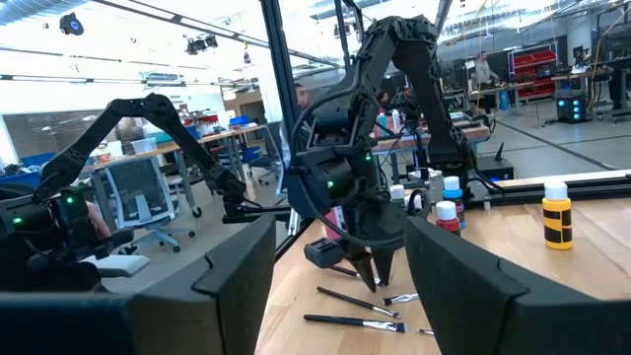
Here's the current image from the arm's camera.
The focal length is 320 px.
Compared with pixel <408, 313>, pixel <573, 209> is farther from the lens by 19.2 centimetres.
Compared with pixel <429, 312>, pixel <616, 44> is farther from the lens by 447.6 centimetres.
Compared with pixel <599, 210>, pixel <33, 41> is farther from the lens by 328.2 centimetres.
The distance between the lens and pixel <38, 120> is 381.5 centimetres.
